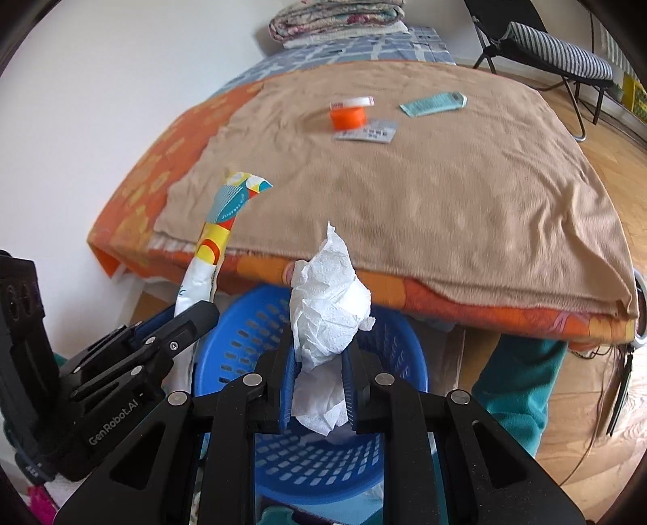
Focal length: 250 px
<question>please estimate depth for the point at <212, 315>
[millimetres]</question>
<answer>143 millimetres</answer>
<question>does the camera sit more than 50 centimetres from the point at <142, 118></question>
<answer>yep</answer>
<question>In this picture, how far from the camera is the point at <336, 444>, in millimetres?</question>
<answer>331 millimetres</answer>
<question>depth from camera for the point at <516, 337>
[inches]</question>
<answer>10.4 inches</answer>
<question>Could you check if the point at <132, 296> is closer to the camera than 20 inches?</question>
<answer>nope</answer>
